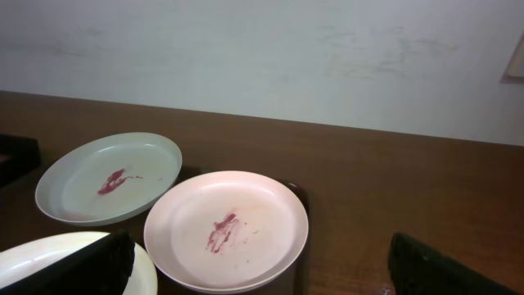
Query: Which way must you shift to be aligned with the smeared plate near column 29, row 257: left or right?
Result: I'd say left.
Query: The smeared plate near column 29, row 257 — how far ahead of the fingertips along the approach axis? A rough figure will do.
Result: The smeared plate near column 29, row 257: 12 cm.
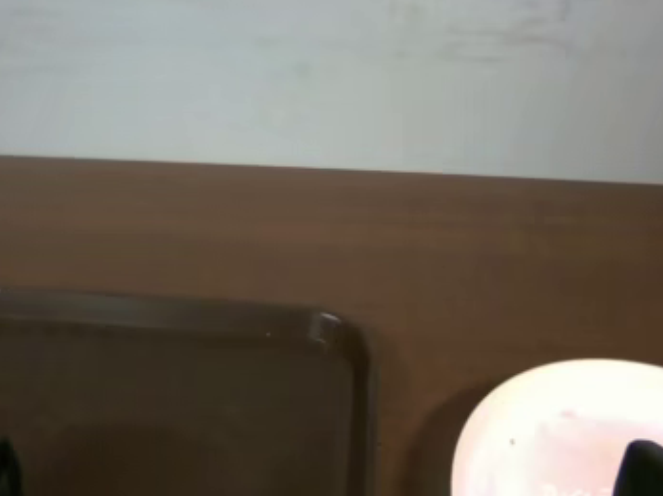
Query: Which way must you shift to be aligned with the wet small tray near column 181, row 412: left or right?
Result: I'd say left.
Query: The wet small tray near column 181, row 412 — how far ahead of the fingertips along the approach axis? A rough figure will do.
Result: The wet small tray near column 181, row 412: 19 cm.
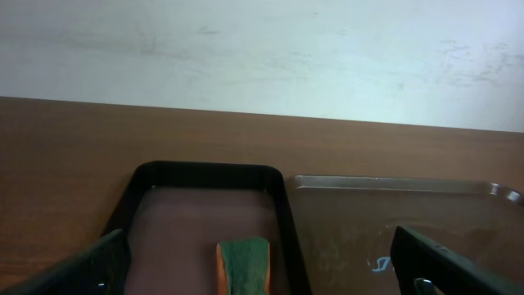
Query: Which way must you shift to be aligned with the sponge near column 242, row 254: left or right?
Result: I'd say left.
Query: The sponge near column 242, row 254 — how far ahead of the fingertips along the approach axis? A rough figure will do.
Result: The sponge near column 242, row 254: 11 cm.
